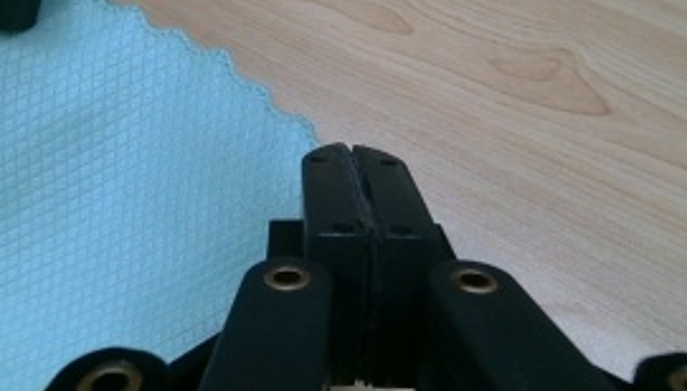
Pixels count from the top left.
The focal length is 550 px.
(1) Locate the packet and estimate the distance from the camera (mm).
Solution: not visible
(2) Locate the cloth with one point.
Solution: (57, 204)
